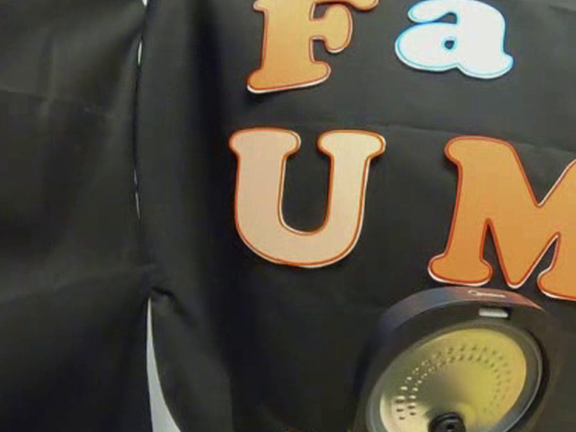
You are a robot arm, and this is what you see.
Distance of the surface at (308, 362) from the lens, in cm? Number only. 90
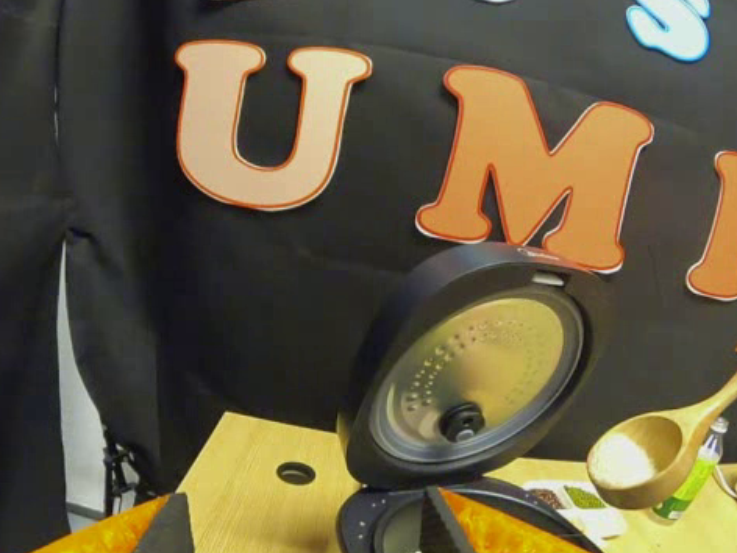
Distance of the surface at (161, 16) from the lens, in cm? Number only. 73
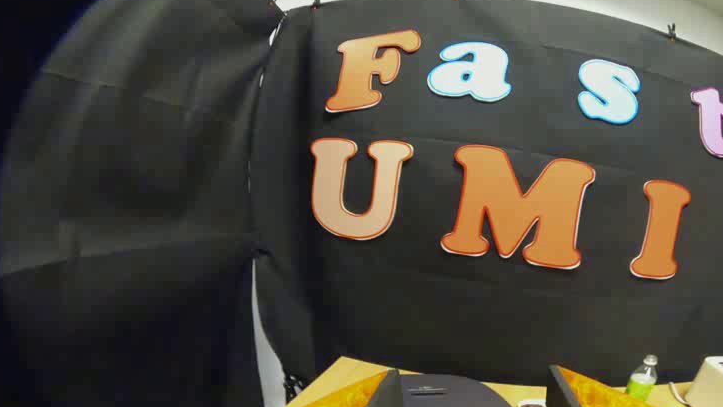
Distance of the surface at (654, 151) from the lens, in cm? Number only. 56
